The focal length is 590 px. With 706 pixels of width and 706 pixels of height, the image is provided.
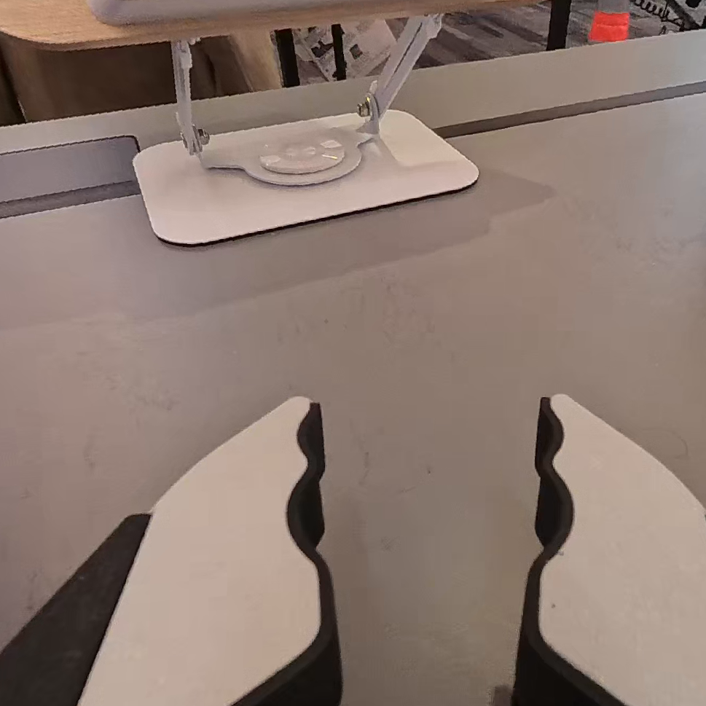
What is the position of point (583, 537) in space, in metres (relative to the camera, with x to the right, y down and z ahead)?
(0.034, 0.028, 0.079)

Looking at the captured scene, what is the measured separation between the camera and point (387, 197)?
0.420 m

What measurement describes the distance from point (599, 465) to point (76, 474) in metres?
0.221

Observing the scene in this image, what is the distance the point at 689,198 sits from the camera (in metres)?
0.395

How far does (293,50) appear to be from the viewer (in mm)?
2507

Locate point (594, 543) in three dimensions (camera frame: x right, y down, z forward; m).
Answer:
(0.035, 0.028, 0.078)

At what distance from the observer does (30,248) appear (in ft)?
1.330

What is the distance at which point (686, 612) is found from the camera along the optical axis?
65 millimetres

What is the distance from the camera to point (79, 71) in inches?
60.61

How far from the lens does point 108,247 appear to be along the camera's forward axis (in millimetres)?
401

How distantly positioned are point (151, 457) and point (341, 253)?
174 mm

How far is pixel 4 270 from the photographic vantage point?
0.386 m

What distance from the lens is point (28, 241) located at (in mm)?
413

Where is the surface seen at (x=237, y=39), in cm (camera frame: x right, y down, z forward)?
(-22.2, -64.0, 142.3)
